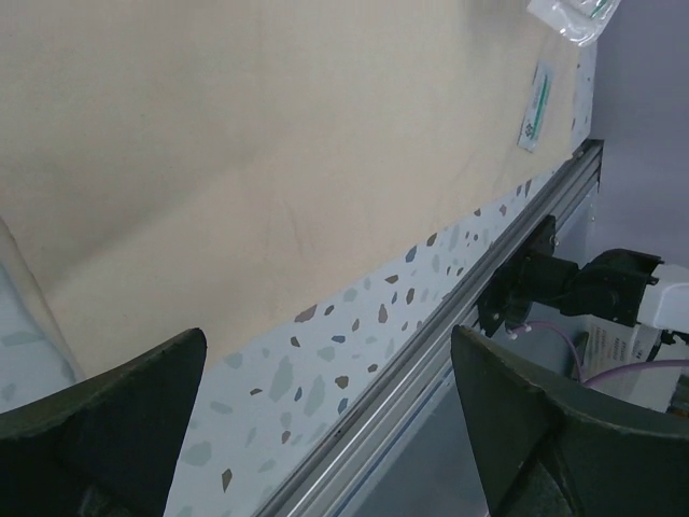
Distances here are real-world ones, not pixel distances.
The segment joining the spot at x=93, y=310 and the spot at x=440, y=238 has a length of 30.1 centimeters.
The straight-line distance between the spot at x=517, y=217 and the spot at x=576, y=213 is 21.2 centimeters.
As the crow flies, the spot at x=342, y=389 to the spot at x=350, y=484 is 11.4 centimeters.
